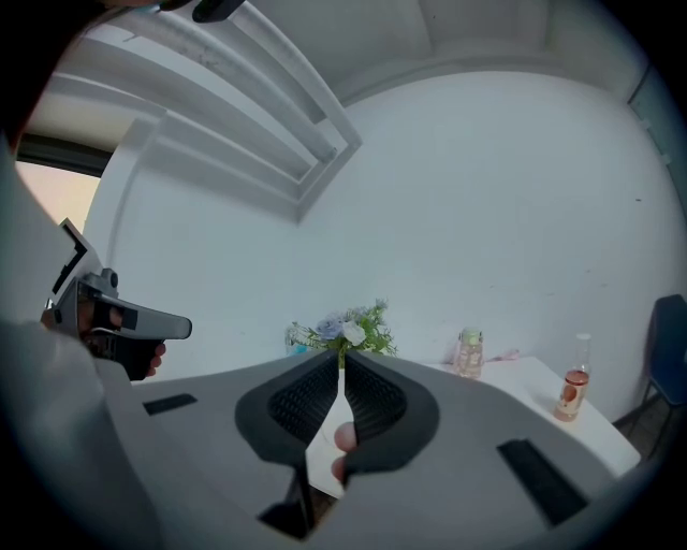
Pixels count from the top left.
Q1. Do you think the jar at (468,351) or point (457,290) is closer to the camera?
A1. The jar at (468,351)

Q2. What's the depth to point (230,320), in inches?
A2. Roughly 24.0 inches

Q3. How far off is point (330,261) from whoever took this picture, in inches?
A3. Roughly 35.8 inches

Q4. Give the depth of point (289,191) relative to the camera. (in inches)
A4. Roughly 40.8 inches

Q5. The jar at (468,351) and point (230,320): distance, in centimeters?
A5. Roughly 93.5 centimeters

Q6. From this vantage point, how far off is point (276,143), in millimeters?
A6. Roughly 808 millimeters

